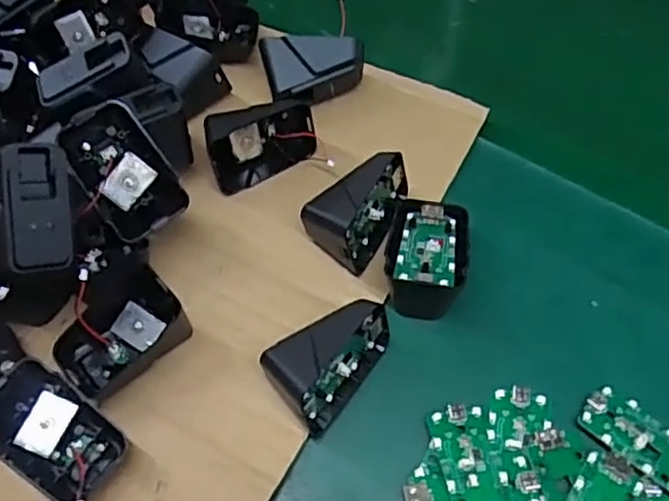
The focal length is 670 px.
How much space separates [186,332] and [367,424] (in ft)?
0.374

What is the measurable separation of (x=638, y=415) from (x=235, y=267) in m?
0.237

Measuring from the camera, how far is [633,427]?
0.340 meters

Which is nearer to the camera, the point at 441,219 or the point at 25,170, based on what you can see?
the point at 25,170

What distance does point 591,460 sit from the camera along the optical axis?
1.088 feet

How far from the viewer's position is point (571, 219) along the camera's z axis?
40.4cm

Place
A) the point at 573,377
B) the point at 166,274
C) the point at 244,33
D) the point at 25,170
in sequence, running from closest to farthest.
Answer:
the point at 25,170 < the point at 573,377 < the point at 166,274 < the point at 244,33

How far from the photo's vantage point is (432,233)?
0.383m

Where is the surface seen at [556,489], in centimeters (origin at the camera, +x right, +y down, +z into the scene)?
(10.8, 11.6, 32.4)

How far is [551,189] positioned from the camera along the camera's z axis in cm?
41.5

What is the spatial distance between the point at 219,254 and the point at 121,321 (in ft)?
0.243

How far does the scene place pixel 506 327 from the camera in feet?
1.226

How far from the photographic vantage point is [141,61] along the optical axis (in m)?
0.442

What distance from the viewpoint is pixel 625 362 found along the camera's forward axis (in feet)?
1.183

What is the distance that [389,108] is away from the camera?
1.489 feet

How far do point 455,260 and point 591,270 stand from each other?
0.086m

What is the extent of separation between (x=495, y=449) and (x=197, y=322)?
176 millimetres

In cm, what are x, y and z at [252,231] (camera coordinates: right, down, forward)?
(-5.1, -1.2, 41.5)

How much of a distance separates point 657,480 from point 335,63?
0.303 m

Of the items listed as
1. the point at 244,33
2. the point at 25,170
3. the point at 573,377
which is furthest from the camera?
the point at 244,33

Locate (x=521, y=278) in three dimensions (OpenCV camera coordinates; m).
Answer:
(0.109, 0.016, 0.387)

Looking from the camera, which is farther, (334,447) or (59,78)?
(59,78)

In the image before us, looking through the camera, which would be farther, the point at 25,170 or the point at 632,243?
the point at 632,243
